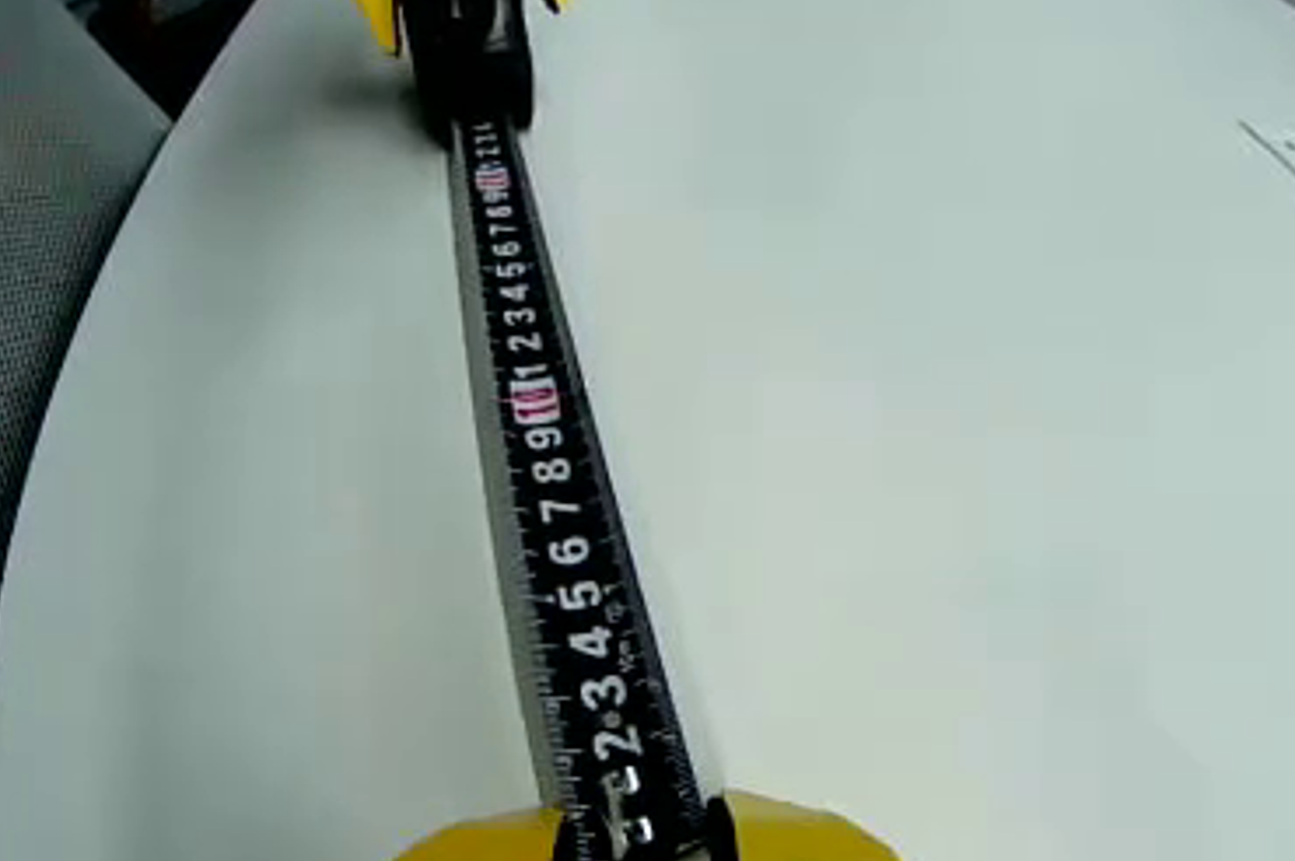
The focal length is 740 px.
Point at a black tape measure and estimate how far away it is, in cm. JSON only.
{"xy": [600, 701], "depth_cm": 12.6}
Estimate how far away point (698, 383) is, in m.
0.185
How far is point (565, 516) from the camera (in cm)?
15.1
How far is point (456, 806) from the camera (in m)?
0.128
